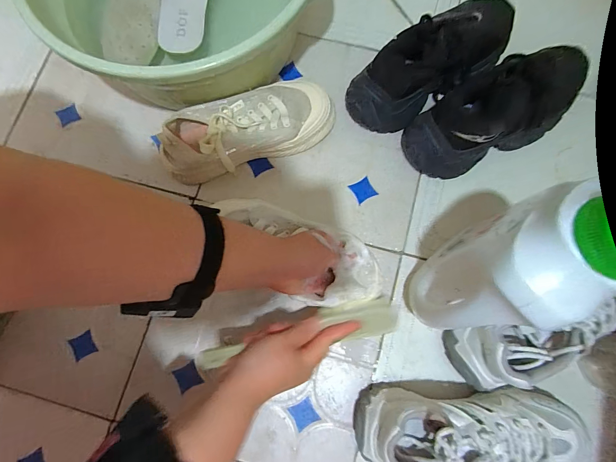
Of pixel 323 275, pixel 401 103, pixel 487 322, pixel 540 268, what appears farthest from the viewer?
pixel 401 103

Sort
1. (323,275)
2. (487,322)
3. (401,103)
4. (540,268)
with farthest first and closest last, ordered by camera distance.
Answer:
(401,103)
(323,275)
(487,322)
(540,268)

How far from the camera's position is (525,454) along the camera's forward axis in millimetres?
346

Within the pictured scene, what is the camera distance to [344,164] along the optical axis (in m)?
0.483

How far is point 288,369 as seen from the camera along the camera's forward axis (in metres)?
0.328

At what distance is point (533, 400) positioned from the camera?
379 mm

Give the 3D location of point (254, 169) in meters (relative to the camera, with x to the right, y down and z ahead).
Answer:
(-0.077, -0.088, 0.485)

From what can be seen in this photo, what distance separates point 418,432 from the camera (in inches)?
15.47

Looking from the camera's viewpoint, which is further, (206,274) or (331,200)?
(331,200)

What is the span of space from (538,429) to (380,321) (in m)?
0.190

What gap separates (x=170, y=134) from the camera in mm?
419

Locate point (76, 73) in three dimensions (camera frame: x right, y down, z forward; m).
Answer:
(-0.354, -0.240, 0.513)

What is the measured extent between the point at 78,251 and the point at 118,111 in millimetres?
381

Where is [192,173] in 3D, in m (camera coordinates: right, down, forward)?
(-0.155, -0.077, 0.449)

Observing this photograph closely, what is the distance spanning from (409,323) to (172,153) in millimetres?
377

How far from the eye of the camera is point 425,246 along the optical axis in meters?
0.459

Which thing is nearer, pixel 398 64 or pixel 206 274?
pixel 206 274

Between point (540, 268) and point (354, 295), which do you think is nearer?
point (540, 268)

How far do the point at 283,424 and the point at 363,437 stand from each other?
104 mm

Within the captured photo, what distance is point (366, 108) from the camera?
453 mm

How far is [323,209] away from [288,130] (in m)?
0.117

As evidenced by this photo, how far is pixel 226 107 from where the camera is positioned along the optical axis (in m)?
0.450

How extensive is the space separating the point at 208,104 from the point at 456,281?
0.377 meters
